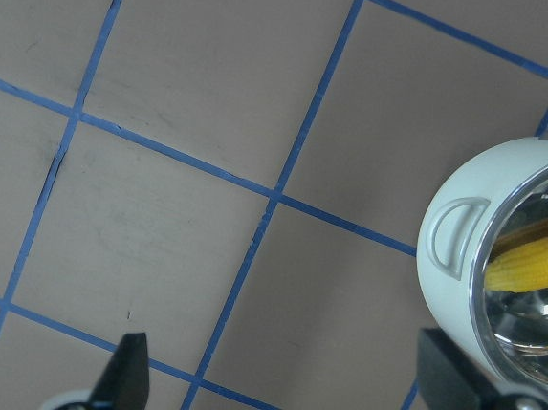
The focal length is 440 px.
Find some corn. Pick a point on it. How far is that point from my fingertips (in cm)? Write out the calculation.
Where the fingertips would meet: pixel (278, 340), depth: about 16.0 cm
Corn: pixel (519, 270), depth: about 42.8 cm
Forward = object depth - fingertip depth = 42.8 - 16.0 = 26.8 cm
Right of the fingertips: about 25.4 cm
Down from the fingertips: about 3.0 cm
Distance = sqrt(forward^2 + right^2 + down^2) = sqrt(26.8^2 + 25.4^2 + 3.0^2) = 37.0 cm
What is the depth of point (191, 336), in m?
0.514
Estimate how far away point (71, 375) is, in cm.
52.1
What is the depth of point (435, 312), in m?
0.447
